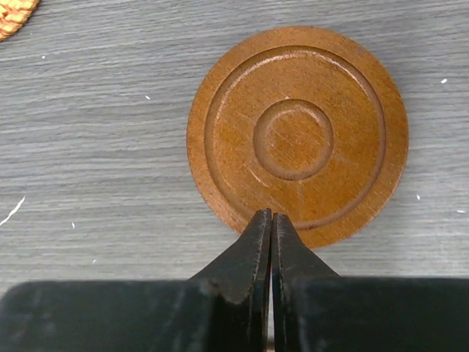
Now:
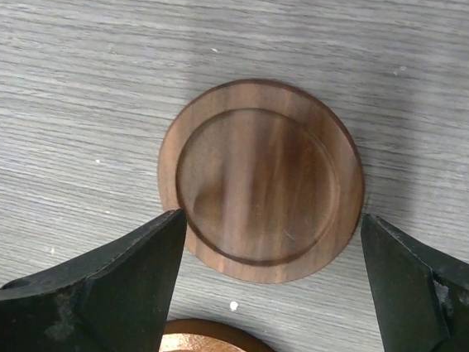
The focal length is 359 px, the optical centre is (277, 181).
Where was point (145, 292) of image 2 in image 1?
on the gripper
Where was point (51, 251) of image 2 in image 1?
out of view
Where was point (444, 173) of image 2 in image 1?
out of view
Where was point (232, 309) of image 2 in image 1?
out of view
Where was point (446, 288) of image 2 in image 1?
on the gripper
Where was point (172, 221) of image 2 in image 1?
on the gripper
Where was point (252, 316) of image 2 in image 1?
out of view
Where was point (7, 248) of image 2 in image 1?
out of view
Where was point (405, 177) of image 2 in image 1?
out of view
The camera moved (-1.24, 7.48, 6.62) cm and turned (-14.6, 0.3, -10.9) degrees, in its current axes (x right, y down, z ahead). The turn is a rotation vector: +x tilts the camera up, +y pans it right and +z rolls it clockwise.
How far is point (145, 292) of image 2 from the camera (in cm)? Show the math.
In image 1: it moves with the camera, so can't triangulate
Estimated depth ~ 10.7 cm
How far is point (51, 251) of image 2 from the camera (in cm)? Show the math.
In image 1: out of view, so can't triangulate
Estimated depth ~ 19.1 cm
